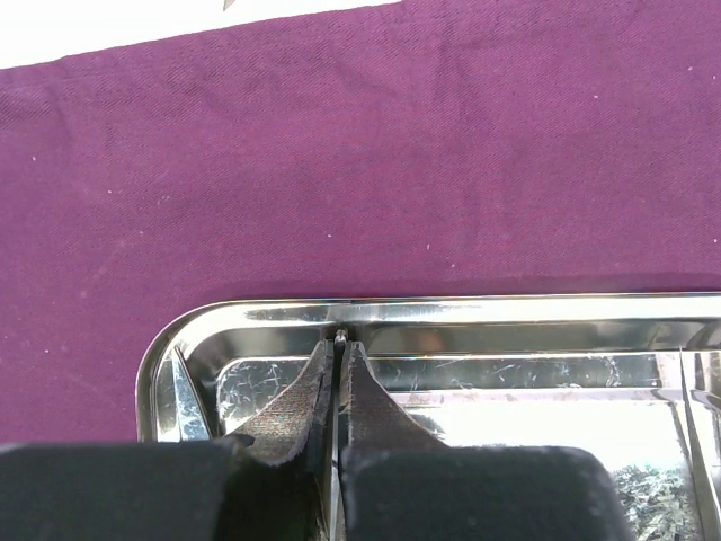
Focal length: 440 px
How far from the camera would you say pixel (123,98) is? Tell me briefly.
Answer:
The depth is 144 mm.
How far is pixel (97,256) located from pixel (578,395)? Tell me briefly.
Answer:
Somewhere around 172 mm.
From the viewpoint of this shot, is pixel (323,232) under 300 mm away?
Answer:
yep
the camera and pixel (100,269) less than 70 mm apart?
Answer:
nope
